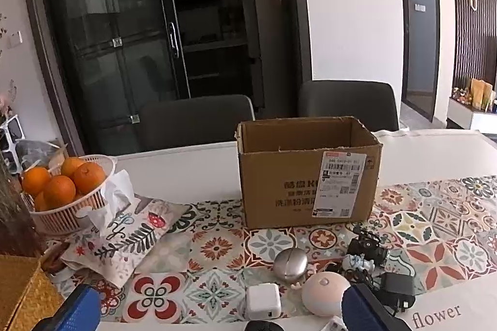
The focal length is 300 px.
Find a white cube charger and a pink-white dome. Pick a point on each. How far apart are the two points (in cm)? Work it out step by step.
White cube charger: at (262, 300), depth ≈ 38.3 cm
Pink-white dome: at (326, 294), depth ≈ 36.9 cm
Gap in the image plane ≈ 8.6 cm
Depth gap = 38.3 - 36.9 = 1.4 cm
Distance = √(gap in the image plane² + depth gap²) = √(8.6² + 1.4²) = 8.7 cm
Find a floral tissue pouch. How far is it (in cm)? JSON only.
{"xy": [122, 241], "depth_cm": 47.2}
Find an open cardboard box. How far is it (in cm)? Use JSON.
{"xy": [310, 171], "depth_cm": 46.0}
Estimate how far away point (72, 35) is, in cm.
146.3
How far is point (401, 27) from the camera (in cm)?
129.5
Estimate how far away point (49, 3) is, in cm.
131.3
